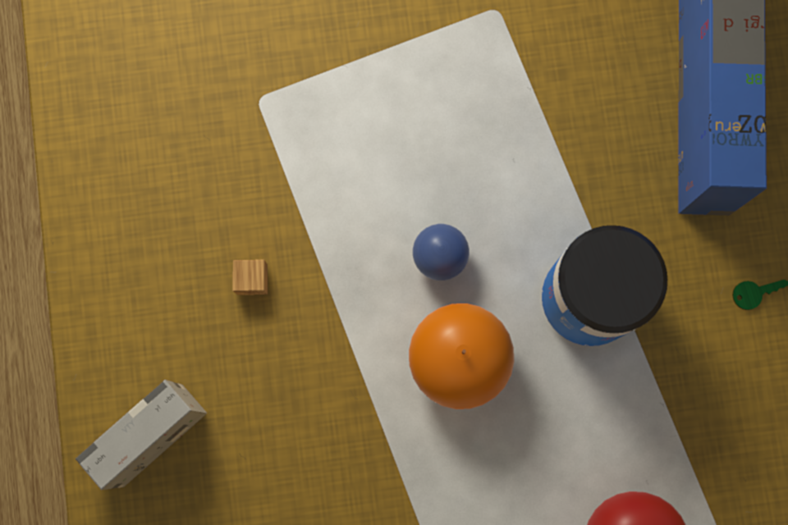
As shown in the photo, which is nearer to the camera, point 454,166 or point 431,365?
point 431,365

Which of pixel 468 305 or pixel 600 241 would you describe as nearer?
pixel 600 241

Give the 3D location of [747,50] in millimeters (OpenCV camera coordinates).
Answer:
(248, -149, 848)

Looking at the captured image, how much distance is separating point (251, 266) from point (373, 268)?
0.306 ft

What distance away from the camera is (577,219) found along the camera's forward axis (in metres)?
0.93

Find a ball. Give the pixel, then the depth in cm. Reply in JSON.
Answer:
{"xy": [441, 252], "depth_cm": 88.5}

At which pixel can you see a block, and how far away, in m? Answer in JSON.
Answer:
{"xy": [249, 277], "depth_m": 0.903}

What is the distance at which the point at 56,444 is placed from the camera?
5.127ft

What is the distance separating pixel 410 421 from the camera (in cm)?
90.8

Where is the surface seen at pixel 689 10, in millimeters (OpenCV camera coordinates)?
(224, -192, 918)

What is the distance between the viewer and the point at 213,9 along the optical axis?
96.0cm

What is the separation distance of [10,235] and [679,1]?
997 mm

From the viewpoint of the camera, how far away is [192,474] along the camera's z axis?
90.4 cm

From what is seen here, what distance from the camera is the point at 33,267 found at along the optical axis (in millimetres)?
1599

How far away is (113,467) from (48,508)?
2.543ft

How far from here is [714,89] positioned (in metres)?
0.84

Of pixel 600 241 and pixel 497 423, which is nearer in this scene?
pixel 600 241

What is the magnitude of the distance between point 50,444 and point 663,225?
3.105ft

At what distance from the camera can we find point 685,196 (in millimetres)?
907
